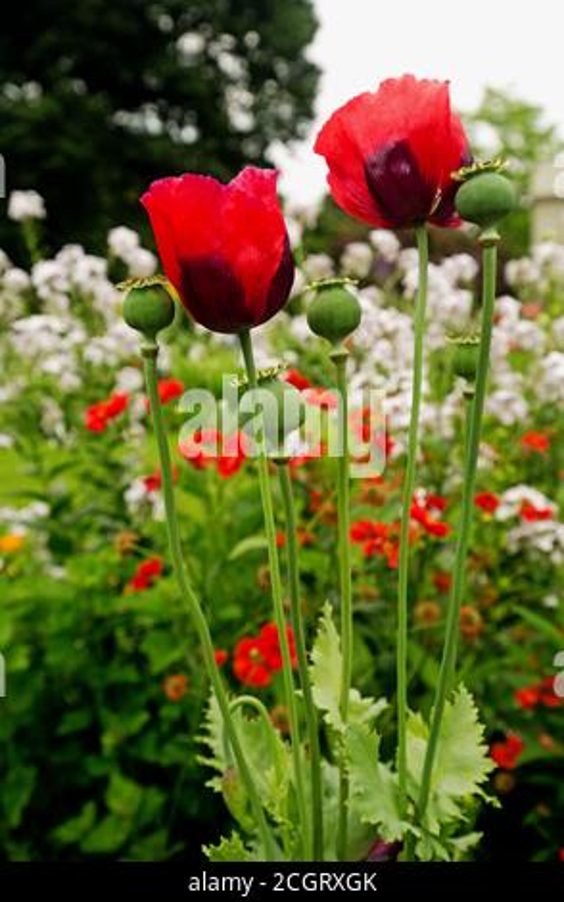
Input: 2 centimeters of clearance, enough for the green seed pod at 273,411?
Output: no
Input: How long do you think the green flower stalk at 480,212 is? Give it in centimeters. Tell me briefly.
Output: 32.5 centimeters, roughly.
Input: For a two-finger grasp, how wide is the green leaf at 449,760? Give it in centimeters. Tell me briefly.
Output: That'd be about 4.8 centimeters.
